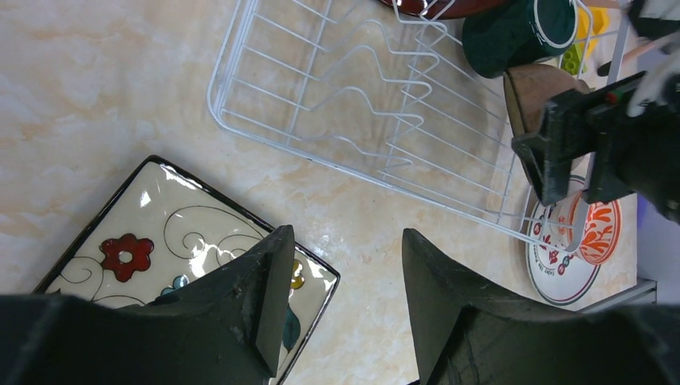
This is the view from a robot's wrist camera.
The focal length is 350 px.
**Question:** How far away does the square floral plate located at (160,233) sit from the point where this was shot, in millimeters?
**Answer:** 287

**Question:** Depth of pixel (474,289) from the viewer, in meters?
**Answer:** 0.083

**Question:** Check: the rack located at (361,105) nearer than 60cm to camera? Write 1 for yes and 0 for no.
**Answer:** 1

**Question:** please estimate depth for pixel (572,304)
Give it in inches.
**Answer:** 22.7

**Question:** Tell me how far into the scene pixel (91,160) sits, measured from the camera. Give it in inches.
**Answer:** 10.7

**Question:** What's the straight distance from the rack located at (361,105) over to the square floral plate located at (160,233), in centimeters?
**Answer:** 23.3

